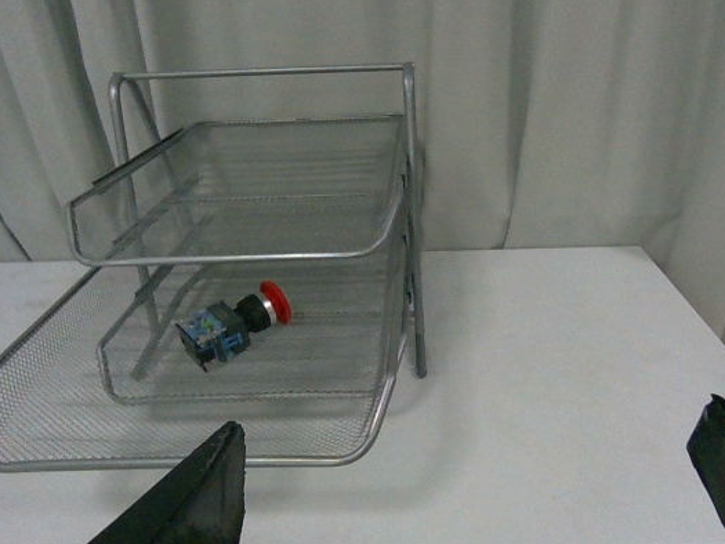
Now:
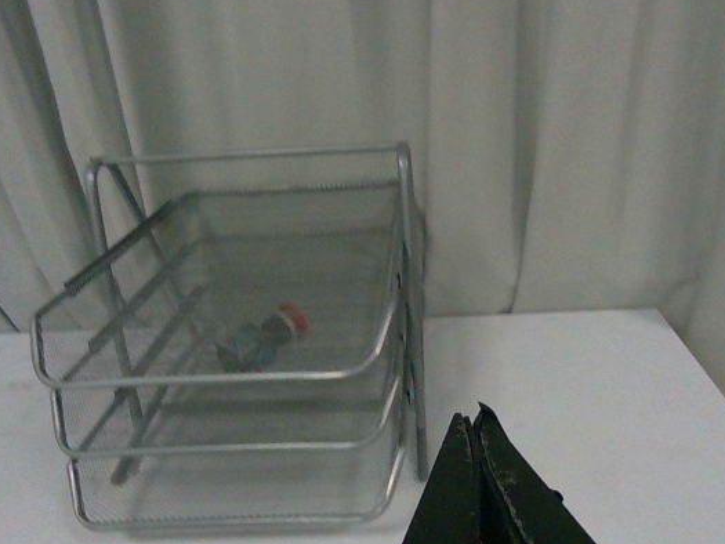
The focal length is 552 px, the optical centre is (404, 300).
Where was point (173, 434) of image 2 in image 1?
hidden
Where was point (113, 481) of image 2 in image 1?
[133, 376]
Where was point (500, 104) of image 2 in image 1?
[497, 39]
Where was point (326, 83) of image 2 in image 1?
[334, 14]
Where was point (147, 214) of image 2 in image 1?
[161, 137]
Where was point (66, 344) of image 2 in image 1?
[95, 236]
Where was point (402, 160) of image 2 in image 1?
[407, 80]
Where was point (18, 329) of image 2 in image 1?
[31, 259]
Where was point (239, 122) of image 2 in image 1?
[251, 51]
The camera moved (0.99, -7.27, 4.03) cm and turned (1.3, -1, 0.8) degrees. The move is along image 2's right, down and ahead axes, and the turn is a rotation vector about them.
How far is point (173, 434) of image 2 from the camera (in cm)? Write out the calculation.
In image 1: hidden, so can't triangulate
Estimated depth ≈ 54.3 cm
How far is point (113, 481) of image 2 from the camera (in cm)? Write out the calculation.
In image 1: (133, 376)
Lens distortion: small
Corrected for the turn = (133, 376) rotated by (-1.3, 1, -0.8) degrees = (145, 392)
Parallax in y = 392 - 481 = -89 px
Pixels from centre = 392 - 300 = 92 px
Depth = (focal length × move down - pixels from centre × move ahead) / parallax = (552 × (-7.27) - 92 × 4.03) / (-89) = (-4013.04 - 370.76) / (-89) = -4383.8 / (-89) = 49.3 cm
